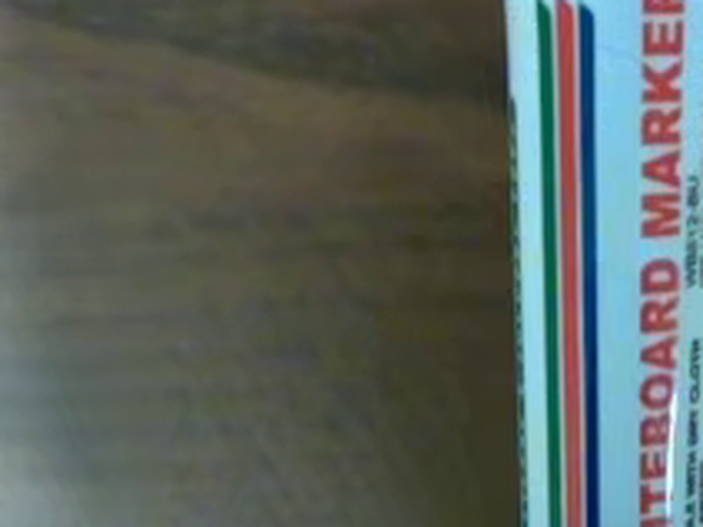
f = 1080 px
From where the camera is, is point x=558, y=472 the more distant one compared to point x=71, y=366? no
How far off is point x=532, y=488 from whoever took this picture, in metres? about 0.080 metres
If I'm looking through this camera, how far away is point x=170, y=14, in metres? about 0.087 metres
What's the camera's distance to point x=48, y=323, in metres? about 0.097 metres
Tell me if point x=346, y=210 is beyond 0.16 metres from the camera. no
